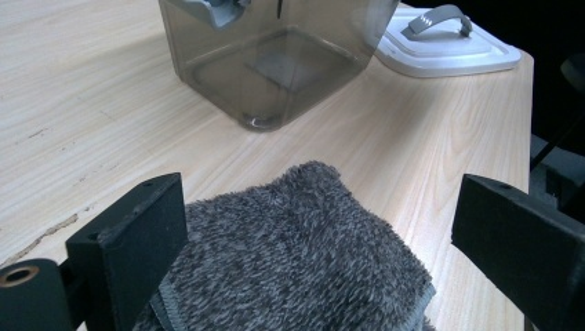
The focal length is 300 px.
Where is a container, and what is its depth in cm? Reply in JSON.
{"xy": [276, 62], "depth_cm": 20.7}
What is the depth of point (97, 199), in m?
0.191
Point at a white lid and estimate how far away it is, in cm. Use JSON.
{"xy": [447, 47], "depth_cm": 40.5}
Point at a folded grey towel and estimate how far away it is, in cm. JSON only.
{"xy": [290, 254], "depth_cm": 15.5}
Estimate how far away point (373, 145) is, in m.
0.272
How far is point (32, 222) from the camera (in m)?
0.175
